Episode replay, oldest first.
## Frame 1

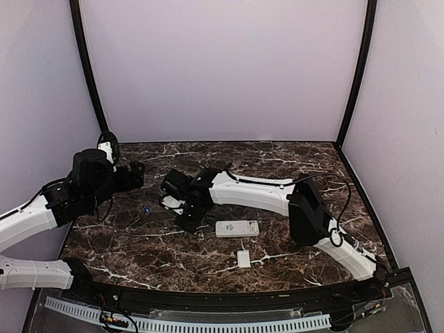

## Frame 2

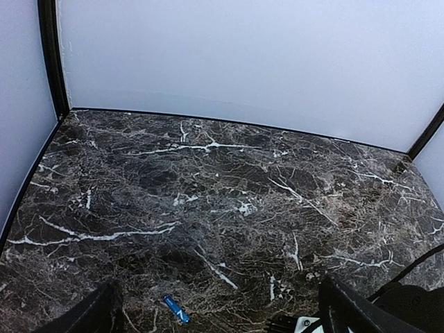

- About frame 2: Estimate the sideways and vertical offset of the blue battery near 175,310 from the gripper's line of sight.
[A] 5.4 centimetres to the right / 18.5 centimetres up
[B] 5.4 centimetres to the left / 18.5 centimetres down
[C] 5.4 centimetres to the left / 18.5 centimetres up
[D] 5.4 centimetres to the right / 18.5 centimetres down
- B
